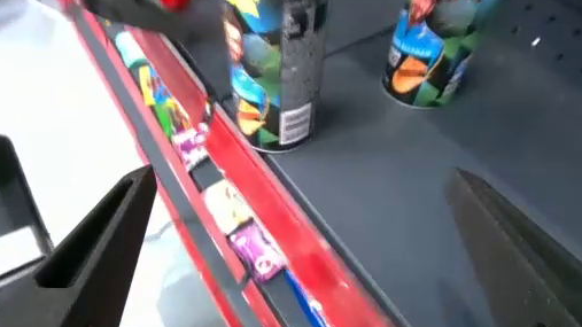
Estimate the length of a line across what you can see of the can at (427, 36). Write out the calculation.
Physical size ≈ 5.9 cm
Edges: (397, 25), (471, 52)
Size in pixels = √((471 − 397)² + (52 − 25)²) = 79 px
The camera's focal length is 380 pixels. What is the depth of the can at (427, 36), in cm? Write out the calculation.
Depth = focal length × physical size ÷ size in pixels = 380 × 5.9 ÷ 79 = 28.4 cm
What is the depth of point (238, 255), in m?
0.704
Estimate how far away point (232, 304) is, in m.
1.046
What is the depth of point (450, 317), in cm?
22.8
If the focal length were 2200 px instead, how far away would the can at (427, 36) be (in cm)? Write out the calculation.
Depth = focal length × physical size ÷ size in pixels = 2200 × 5.9 ÷ 79 = 164.3 cm
